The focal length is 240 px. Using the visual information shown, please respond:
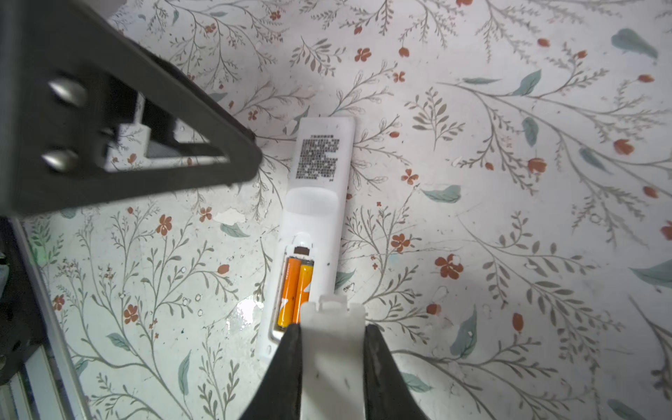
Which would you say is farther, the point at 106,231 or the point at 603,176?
the point at 106,231

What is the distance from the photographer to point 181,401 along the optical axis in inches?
7.10

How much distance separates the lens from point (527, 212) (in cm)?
16.3

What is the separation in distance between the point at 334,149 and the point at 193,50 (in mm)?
244

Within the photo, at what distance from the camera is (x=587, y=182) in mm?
160

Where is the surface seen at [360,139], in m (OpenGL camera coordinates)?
(0.024, 0.054, -0.209)

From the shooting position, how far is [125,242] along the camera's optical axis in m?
0.235

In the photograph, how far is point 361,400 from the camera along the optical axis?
0.081m

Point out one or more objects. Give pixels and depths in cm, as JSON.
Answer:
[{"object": "worktop", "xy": [509, 218], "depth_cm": 16.5}, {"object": "cover", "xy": [333, 356], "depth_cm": 8.7}, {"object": "remote control", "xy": [316, 203], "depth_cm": 18.3}]

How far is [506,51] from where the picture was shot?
199 mm

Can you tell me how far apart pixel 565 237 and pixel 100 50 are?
247 mm

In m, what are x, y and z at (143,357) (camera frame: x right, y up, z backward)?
(-0.160, -0.121, -0.197)

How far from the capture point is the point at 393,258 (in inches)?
6.89

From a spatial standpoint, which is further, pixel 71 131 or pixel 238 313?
pixel 238 313

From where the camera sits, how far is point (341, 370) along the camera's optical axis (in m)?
0.086

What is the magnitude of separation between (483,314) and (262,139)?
0.737ft

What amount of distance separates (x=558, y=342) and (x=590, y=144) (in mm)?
128
